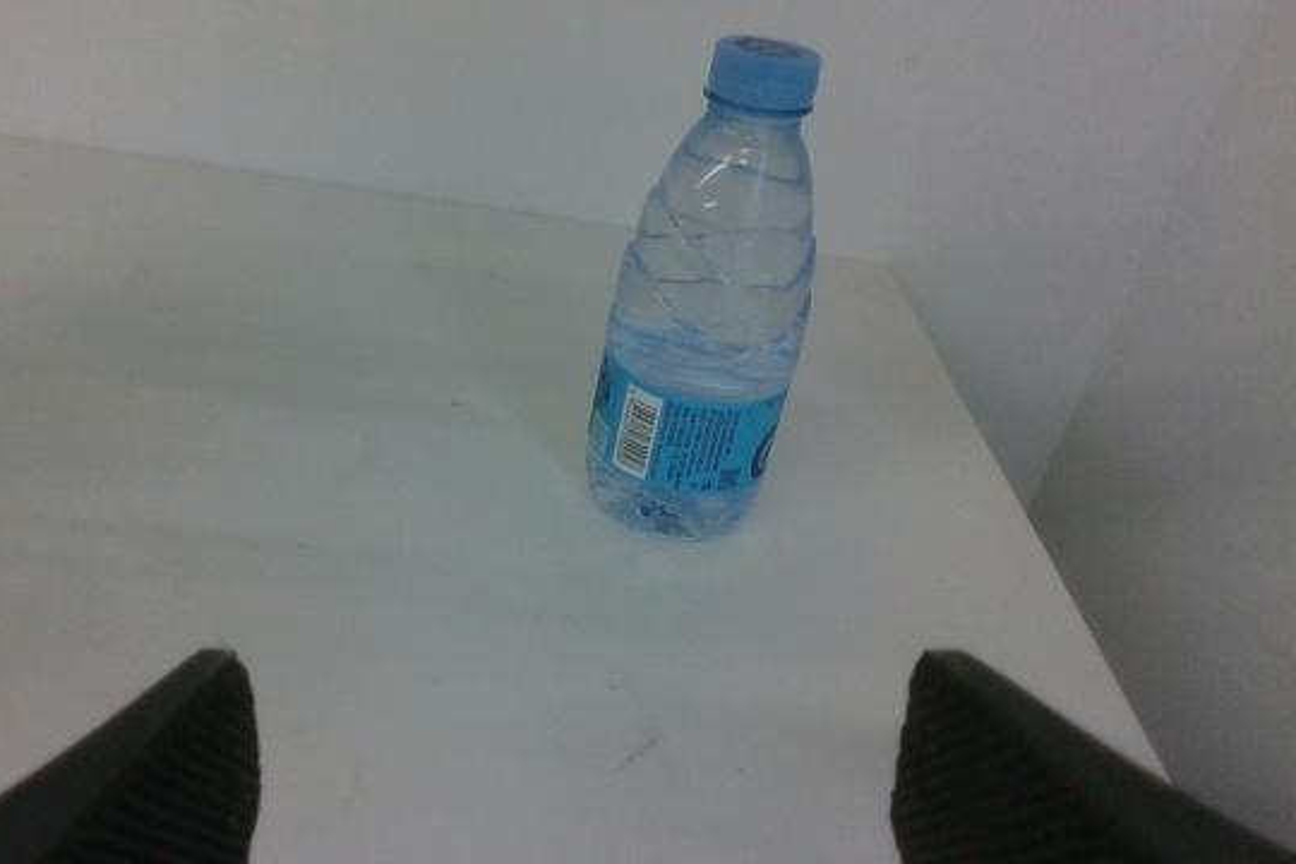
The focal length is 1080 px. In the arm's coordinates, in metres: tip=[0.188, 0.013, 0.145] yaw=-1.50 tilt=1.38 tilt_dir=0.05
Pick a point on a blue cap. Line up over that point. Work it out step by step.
Blue cap: pixel (764, 70)
Where the gripper would land: below the image
Offset right in the image ≈ 0.056 m
Offset up in the image ≈ 0.230 m
Image right, in the arm's axes = (cos(yaw), sin(yaw)) = (cos(-1.50), sin(-1.50)) = (0.071, -0.997)
Image up, in the arm's axes = (-sin(yaw), cos(yaw)) = (0.997, 0.071)
Move = offset right × image right + offset up × image up = 0.056 × (0.071, -0.997) + 0.230 × (0.997, 0.071) = (0.233, -0.040) m
New position = tip + move = (0.188, 0.013) + (0.233, -0.040) = (0.421, -0.027) m
Distance to move = √(0.233² + (-0.040)²) = 0.236 m
Lined up before the move (within 0.02 m)? 0.236 ≥ 0.02, so no
